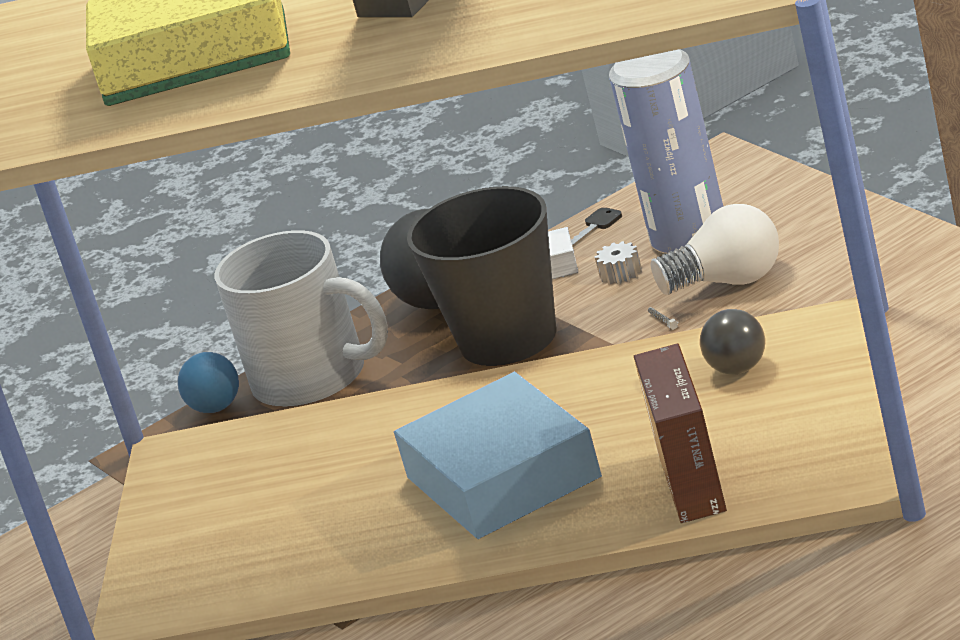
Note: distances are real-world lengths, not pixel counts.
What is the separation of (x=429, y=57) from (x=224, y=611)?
37.0 cm

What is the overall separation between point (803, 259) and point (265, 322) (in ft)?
1.148

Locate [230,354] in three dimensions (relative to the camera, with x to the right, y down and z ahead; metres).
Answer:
(-0.316, 0.044, 4.003)

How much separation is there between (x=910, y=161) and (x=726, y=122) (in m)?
0.311

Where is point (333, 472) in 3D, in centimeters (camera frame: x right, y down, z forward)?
(-9.0, 9.3, 193.5)

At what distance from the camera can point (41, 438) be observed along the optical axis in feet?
12.909

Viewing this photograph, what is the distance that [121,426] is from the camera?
6.619 ft

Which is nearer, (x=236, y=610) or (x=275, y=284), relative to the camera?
(x=236, y=610)

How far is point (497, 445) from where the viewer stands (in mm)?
1848

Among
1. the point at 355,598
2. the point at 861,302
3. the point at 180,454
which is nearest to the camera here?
the point at 861,302

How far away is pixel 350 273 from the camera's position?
411.3cm

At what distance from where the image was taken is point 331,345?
2029mm

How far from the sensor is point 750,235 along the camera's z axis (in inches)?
78.93

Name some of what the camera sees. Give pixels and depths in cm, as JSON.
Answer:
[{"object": "can", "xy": [666, 146], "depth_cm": 204.1}, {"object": "mug", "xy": [295, 318], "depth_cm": 200.9}]

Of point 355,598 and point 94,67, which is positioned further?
point 355,598

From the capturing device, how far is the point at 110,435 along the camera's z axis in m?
3.900

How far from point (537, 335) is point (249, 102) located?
400mm

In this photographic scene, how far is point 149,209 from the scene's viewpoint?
4418 mm
